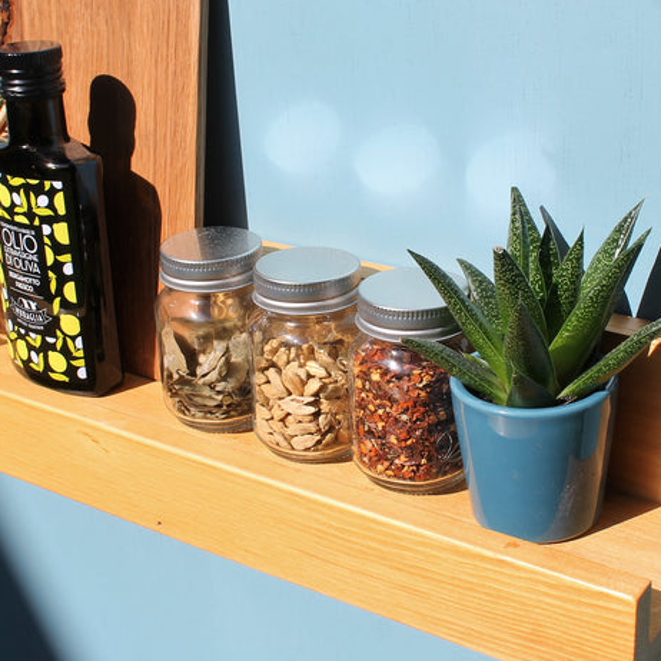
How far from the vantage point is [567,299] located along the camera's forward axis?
52cm

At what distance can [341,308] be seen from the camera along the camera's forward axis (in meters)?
0.59

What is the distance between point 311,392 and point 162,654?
493 millimetres

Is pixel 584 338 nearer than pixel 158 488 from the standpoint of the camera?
Yes

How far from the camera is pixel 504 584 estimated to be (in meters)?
0.51

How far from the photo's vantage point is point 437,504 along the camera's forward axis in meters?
0.57

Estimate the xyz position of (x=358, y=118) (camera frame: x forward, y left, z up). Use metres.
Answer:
(0.64, -0.02, 0.14)

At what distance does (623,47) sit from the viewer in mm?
529

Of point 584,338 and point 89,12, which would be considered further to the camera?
point 89,12

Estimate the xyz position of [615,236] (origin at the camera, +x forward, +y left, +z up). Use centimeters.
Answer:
(51, -15, 5)

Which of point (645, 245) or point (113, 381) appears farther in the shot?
point (113, 381)

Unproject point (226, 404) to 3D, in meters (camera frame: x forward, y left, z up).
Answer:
(0.65, 0.07, -0.05)

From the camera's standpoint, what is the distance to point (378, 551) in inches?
21.9

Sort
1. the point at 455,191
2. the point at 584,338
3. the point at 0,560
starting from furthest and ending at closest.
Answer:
the point at 0,560
the point at 455,191
the point at 584,338

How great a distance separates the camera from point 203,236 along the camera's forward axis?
666mm

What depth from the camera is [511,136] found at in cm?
58

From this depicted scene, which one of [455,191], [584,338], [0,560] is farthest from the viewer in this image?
[0,560]

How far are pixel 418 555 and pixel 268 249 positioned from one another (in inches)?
9.8

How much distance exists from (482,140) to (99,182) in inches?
10.1

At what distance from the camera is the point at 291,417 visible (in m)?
0.60

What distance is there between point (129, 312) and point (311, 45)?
24 centimetres

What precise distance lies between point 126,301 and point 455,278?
0.27 m

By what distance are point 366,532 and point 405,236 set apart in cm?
20
